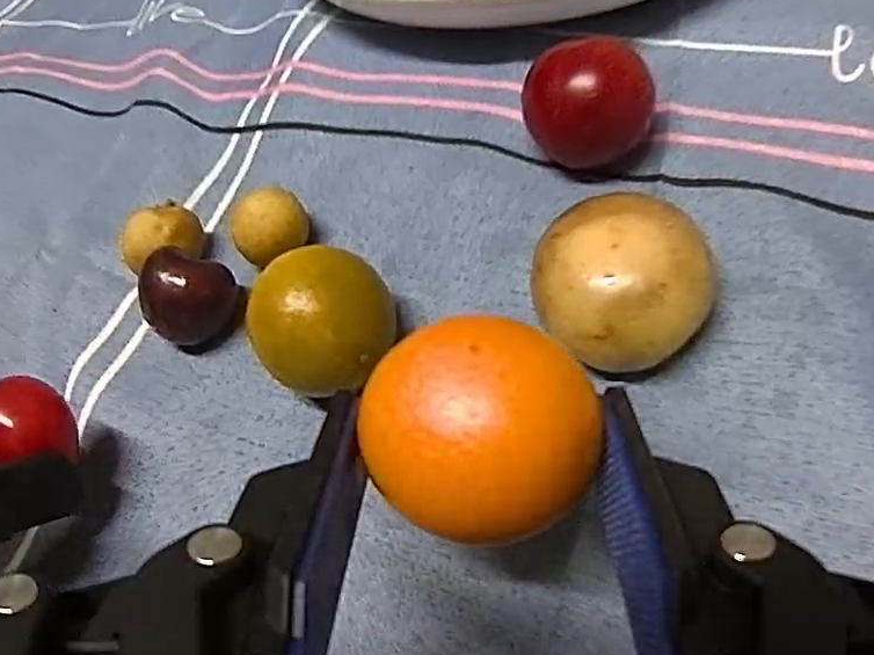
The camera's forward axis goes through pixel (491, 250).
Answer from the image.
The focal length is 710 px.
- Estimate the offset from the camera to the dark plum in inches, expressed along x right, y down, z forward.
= (-3.4, 0.7, 7.7)
